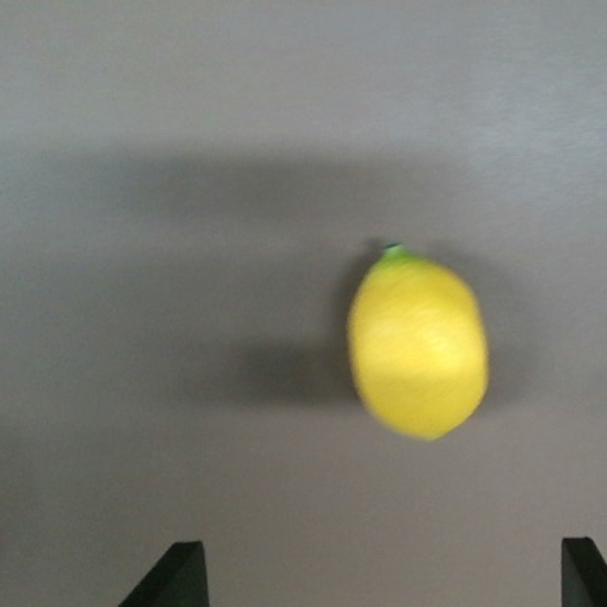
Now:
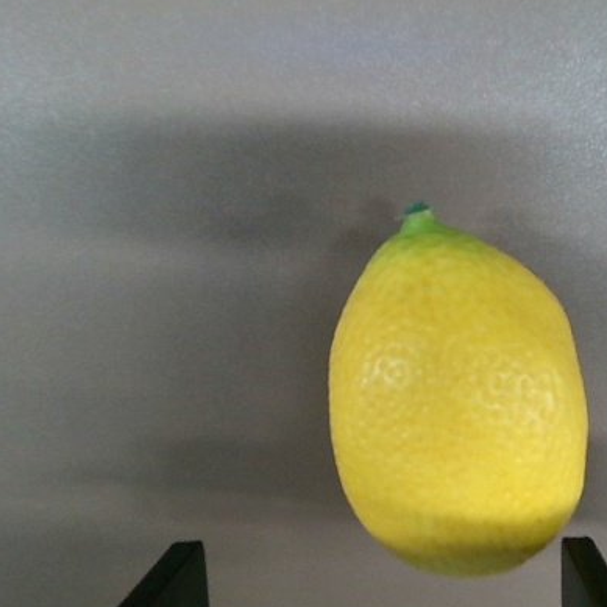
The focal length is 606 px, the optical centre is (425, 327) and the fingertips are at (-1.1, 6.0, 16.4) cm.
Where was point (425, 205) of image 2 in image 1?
[398, 241]
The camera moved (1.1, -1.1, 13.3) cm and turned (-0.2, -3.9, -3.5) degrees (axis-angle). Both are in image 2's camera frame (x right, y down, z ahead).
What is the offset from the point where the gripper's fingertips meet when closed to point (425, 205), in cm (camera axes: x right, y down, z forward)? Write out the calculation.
In image 1: (398, 241)
Lens distortion: small
Corrected for the turn = (398, 241) rotated by (0.2, 3.9, 3.5) degrees = (445, 239)
Shift in y = 239 - 205 = 34 px
Pixels from centre = 239 - 327 = -88 px
Depth = (focal length · move down - pixels from centre · move ahead) / shift = (606 · (-1.1) - (-88) · 13.3) / 34 = (-666.6 - (-1170.4)) / 34 = 503.8 / 34 = 14.8 cm
Right of the camera = (x - centre x) · depth / focal length = (425 - 425) · 14.8 / 606 = 0.0 cm
Down from the camera = (y - centre y) · depth / focal length = (205 - 327) · 14.8 / 606 = -3.0 cm
Offset = (right, down, depth) - fingertips = (0.0, -3.0, 14.8) - (-1.1, 6.0, 16.4) = (1.1, -9.0, -1.6) cm
Between the fingers? no
